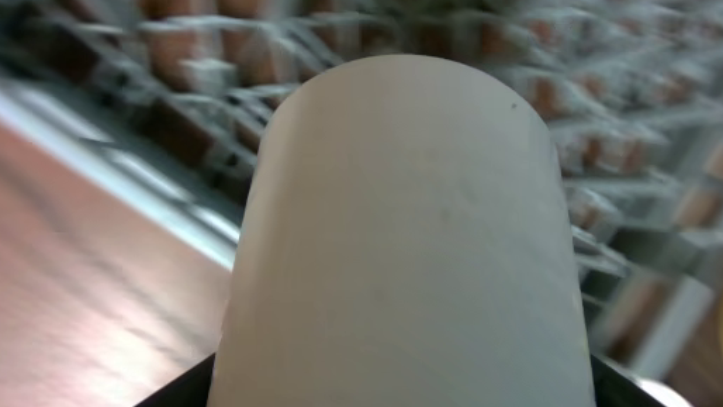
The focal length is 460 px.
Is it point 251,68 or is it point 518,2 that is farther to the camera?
point 518,2

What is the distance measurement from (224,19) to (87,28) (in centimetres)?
6.6

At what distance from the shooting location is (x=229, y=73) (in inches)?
10.23

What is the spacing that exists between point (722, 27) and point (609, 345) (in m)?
0.265

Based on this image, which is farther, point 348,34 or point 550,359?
point 348,34

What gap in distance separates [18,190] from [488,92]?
0.264 metres

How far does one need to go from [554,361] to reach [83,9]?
27.1 centimetres

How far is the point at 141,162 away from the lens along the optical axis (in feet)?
0.684

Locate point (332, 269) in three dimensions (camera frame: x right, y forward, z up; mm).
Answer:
(-4, 70, -10)

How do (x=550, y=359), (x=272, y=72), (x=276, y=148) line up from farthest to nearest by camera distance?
(x=272, y=72) > (x=276, y=148) > (x=550, y=359)

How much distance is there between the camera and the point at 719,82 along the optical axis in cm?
31.5

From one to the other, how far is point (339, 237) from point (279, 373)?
22 millimetres

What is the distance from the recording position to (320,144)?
0.282 ft

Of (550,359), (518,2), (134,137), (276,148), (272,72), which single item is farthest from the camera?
(518,2)

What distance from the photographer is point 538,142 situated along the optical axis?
9.3 centimetres

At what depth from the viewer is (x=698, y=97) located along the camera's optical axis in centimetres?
32.3

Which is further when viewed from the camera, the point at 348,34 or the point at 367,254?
the point at 348,34

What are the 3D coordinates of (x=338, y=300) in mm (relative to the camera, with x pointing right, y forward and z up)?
(-3, 67, -14)

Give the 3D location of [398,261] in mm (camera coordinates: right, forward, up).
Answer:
(6, 69, -9)

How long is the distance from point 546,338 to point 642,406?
0.017 m

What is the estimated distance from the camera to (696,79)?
0.333 m

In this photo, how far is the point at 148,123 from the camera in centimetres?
25.4

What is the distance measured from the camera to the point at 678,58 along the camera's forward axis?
0.326 metres
